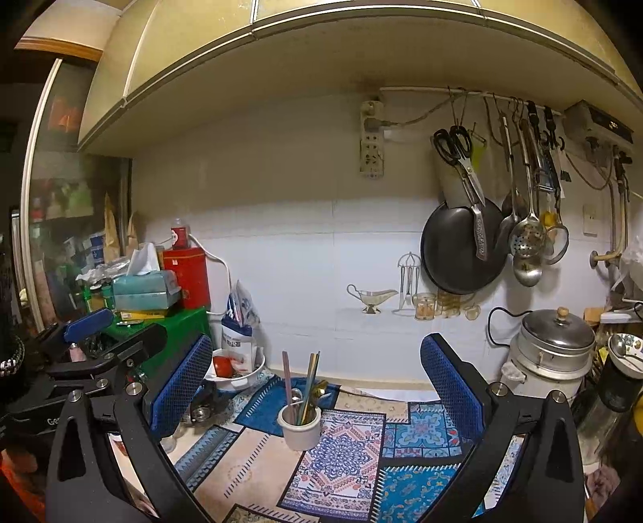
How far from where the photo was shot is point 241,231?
711 millimetres

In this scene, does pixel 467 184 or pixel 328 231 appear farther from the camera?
pixel 328 231

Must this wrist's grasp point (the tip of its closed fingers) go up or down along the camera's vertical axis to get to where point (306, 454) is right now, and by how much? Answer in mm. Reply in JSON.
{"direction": "down", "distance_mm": 391}

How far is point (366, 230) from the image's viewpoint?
609 millimetres

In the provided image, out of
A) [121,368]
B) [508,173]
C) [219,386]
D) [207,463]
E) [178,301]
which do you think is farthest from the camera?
[178,301]

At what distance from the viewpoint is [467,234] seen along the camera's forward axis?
0.465 metres

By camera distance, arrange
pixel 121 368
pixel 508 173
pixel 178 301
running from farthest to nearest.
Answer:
pixel 178 301, pixel 508 173, pixel 121 368

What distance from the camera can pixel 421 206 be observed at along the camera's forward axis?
55.7 cm

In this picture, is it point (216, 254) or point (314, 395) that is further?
point (216, 254)

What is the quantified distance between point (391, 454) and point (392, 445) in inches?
1.16

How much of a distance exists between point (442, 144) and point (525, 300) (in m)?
0.484

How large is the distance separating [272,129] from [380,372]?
770mm

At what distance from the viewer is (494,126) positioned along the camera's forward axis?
436 mm

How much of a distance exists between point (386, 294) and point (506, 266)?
0.349m

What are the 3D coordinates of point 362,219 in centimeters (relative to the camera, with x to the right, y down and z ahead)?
(12.0, -11.6, 60.7)

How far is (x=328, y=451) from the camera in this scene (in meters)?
0.452

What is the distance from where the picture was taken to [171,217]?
784mm

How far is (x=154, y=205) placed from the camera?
80.4cm

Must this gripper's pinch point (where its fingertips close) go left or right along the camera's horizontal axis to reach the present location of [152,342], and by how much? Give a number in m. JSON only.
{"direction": "left", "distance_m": 0.099}

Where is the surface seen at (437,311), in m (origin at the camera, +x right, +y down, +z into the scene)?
(0.324, 0.119, 0.592)

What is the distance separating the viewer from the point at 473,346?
22.59 inches

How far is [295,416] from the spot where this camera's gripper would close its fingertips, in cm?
48.8

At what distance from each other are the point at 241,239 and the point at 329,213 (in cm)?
27.6

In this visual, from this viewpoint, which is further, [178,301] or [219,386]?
[178,301]

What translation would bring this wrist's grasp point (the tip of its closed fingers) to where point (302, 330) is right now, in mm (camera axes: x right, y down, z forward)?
(-37, 153, 585)

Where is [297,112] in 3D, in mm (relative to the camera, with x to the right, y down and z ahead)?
(-45, -424, 591)

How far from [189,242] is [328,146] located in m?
0.544
